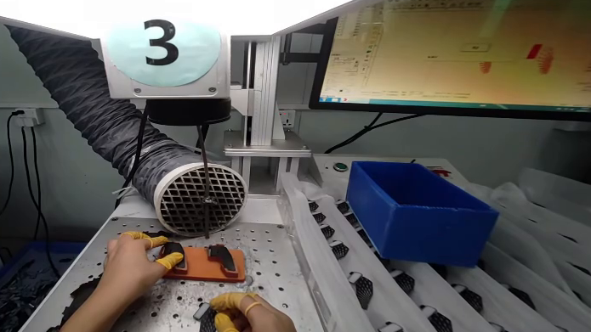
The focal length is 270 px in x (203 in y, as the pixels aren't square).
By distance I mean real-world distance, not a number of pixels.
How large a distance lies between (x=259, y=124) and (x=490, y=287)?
0.416m

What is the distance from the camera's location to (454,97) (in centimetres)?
55.4

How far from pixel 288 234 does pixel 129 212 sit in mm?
306

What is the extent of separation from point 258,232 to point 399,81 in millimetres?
419

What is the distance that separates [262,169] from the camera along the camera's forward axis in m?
0.741

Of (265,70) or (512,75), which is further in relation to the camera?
(512,75)

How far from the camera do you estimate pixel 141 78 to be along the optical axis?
16.9 centimetres

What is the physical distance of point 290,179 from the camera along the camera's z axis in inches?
23.65

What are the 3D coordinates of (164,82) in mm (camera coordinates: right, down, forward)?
(-95, -82, 175)

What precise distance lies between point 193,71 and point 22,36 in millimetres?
546

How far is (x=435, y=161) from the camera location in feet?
2.653

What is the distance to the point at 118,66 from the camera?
160 millimetres

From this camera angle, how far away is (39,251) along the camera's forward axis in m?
0.945

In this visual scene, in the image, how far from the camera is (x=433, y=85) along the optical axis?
53.4 centimetres

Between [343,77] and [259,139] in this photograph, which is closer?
[343,77]

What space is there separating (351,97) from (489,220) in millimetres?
290

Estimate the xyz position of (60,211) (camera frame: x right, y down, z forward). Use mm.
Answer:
(-1094, 316, 1055)

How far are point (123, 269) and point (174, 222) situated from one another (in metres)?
0.142

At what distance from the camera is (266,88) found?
0.507 metres

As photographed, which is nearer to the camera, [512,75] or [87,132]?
[87,132]

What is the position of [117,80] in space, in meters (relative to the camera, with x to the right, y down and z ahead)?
(-0.131, -0.085, 0.165)
